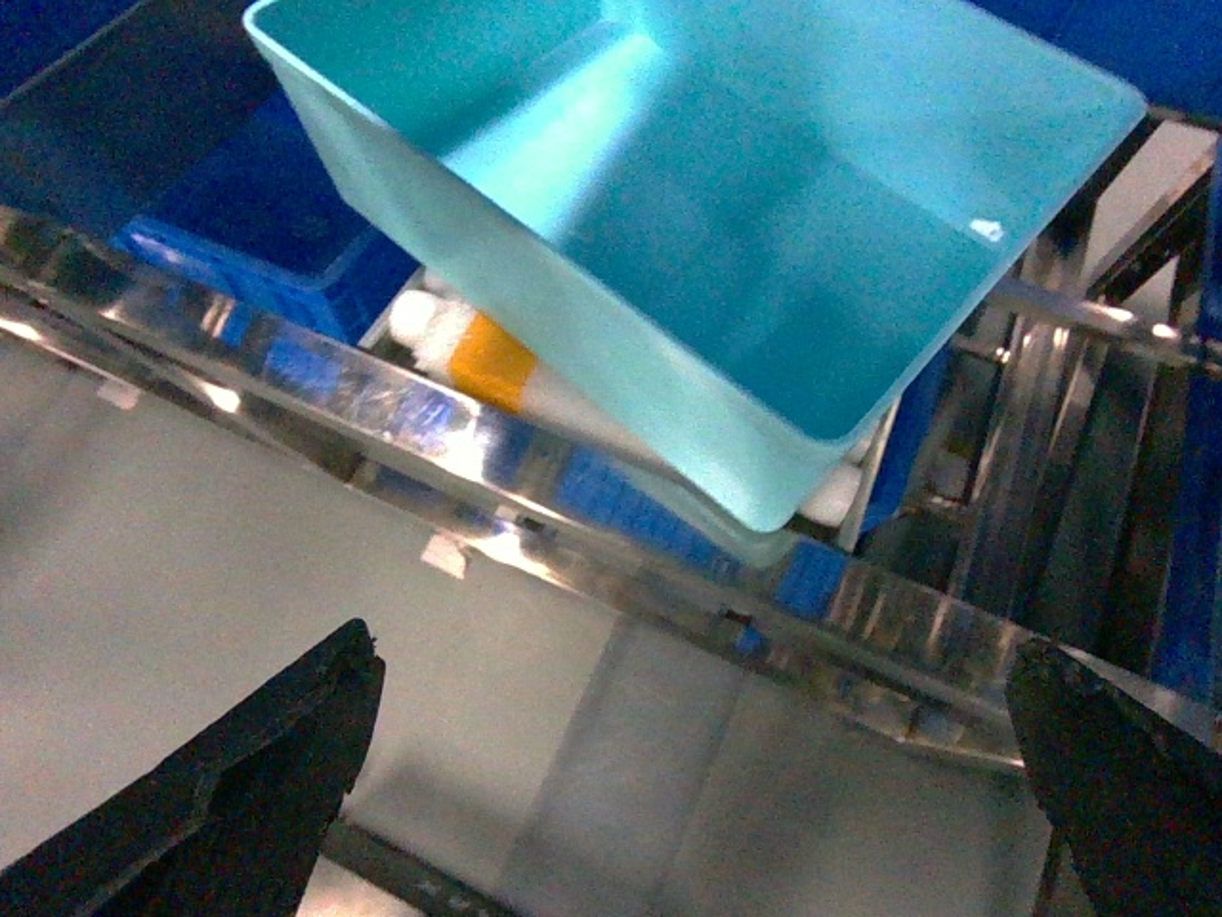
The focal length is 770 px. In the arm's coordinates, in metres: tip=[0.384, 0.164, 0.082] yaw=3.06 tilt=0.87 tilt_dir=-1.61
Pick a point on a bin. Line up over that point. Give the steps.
Bin: at (726, 211)
Going straight down, the gripper lands at: (669, 736)
Offset right in the picture ~ 0.029 m
Offset up in the picture ~ 0.272 m
Picture right, in the arm's axes = (cos(yaw), sin(yaw)) = (cos(3.06), sin(3.06)) = (-0.997, 0.082)
Picture up, in the arm's axes = (-sin(yaw), cos(yaw)) = (-0.082, -0.997)
Move = offset right * picture right + offset up * picture up = 0.029 * (-0.997, 0.082) + 0.272 * (-0.082, -0.997) = (-0.051, -0.269) m
Target = tip + move = (0.384, 0.164) + (-0.051, -0.269) = (0.333, -0.105) m
Length of the move = sqrt((-0.051)**2 + (-0.269)**2) = 0.274 m
Already lined up (within 0.02 m)? 0.274 >= 0.02, so no
